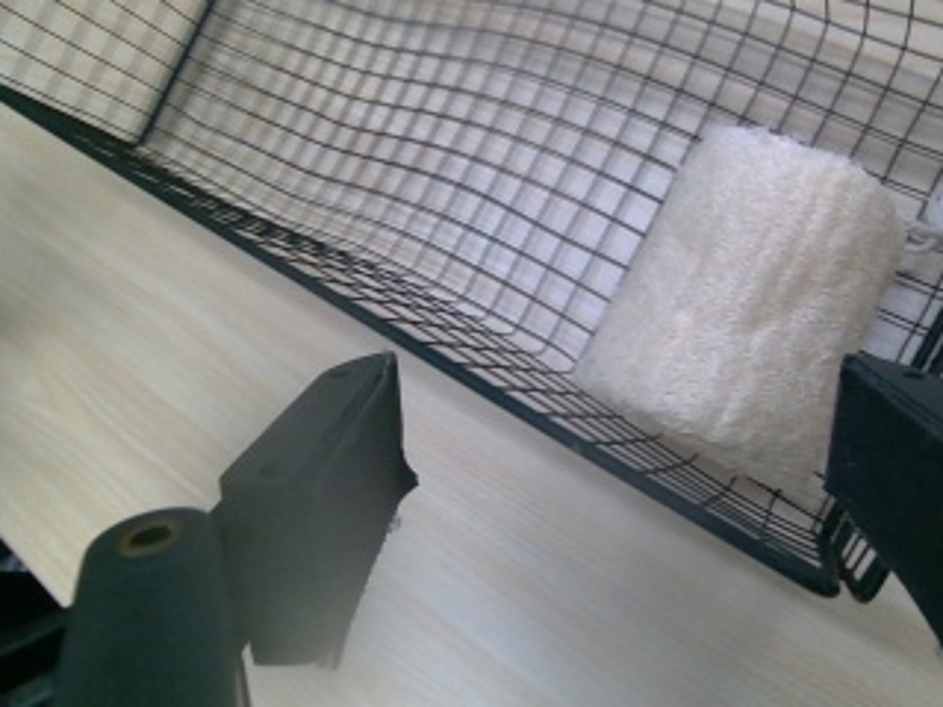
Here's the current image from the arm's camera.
> Looking at this photo, is the basket or the foam roll at (x=761, y=269) farther from where the picture was taken?
basket
> Let's figure out how wide the foam roll at (x=761, y=269) is. (Unit: millimeters) Roughly is fine.
58
> Q: distance between the basket at (x=428, y=148) and the foam roll at (x=761, y=269) (millimeters)? Roughly is fine.
167
